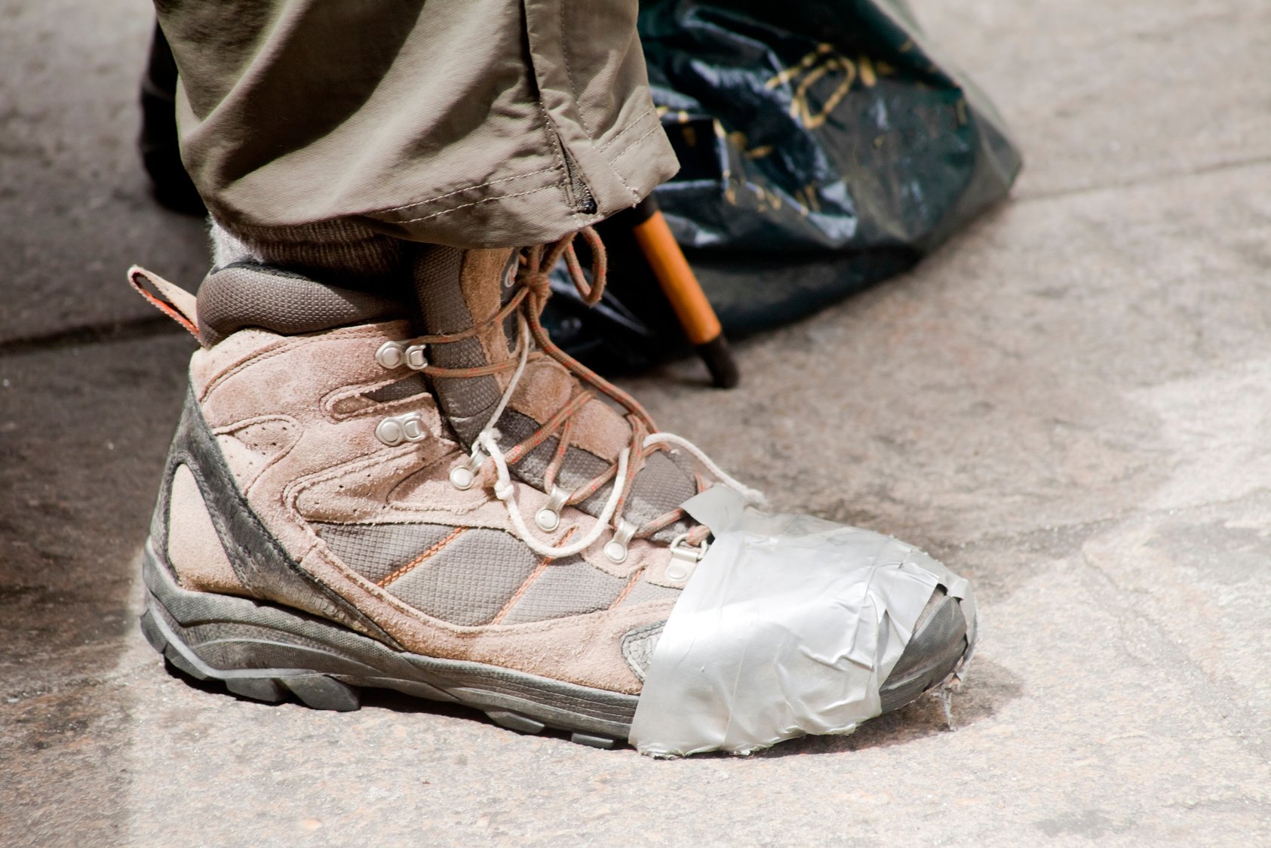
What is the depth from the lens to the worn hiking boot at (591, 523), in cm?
342.5
